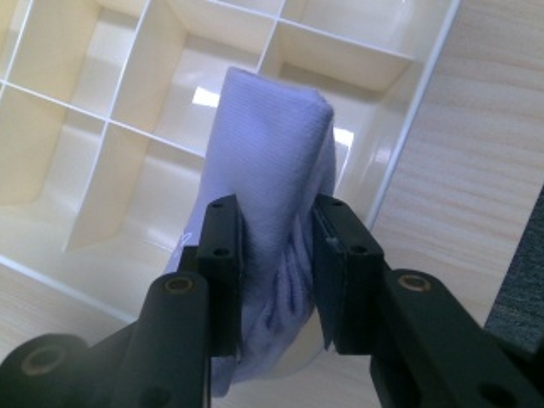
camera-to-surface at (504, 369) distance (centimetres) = 5
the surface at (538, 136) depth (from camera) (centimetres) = 19
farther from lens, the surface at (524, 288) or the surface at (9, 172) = surface at (524, 288)
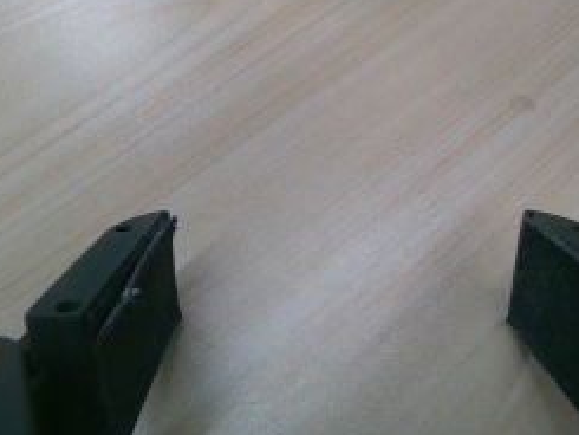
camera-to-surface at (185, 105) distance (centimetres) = 13
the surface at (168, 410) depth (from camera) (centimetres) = 10
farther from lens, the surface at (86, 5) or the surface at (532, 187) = surface at (86, 5)
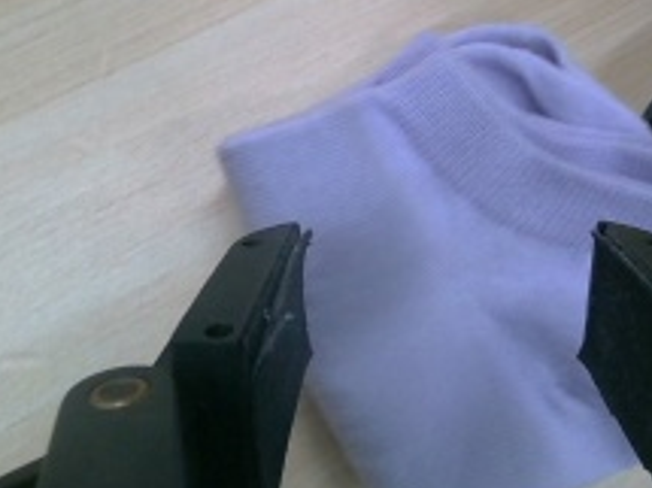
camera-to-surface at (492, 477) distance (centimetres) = 13
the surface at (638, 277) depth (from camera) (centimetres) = 8
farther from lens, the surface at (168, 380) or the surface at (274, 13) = surface at (274, 13)
